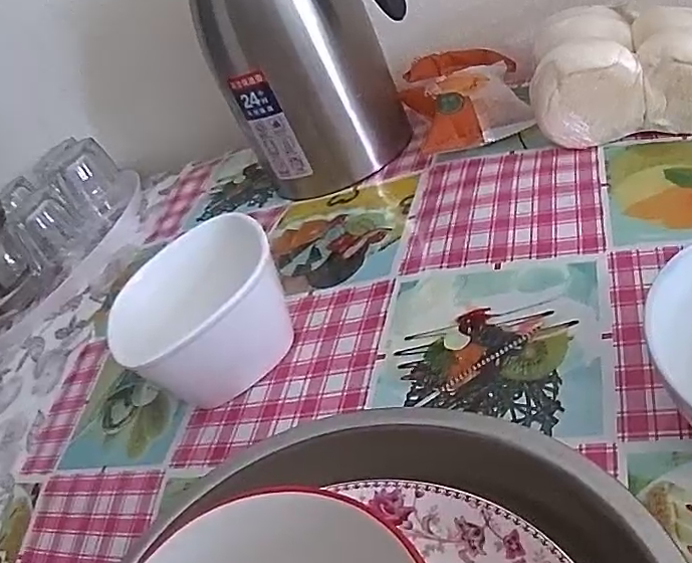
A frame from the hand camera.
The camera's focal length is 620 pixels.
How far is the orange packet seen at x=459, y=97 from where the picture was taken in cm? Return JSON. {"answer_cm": 43.7}
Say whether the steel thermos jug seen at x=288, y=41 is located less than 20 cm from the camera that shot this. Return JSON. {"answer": false}
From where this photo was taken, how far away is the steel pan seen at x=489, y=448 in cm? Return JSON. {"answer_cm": 19.7}
